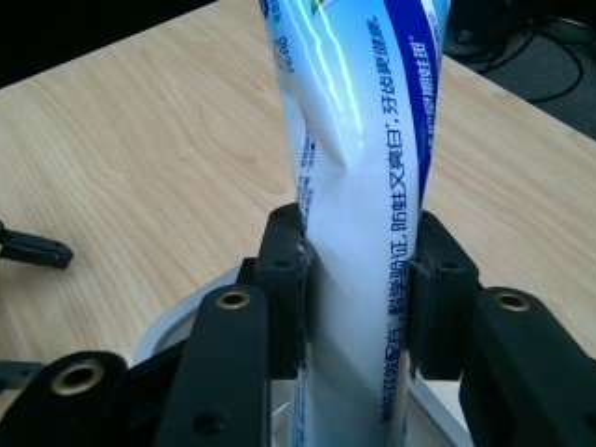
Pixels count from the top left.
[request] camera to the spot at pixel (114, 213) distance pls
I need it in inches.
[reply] 12.4 inches.
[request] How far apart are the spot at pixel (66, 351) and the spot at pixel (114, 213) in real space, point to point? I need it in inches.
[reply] 4.2 inches.
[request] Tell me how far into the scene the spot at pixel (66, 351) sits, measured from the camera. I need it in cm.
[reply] 25.8 centimeters.
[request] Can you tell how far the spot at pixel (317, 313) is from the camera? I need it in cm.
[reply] 9.0 centimeters.
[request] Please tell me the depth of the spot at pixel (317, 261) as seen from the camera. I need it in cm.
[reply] 8.9 centimeters.
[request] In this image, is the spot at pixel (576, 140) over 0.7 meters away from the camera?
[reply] No.
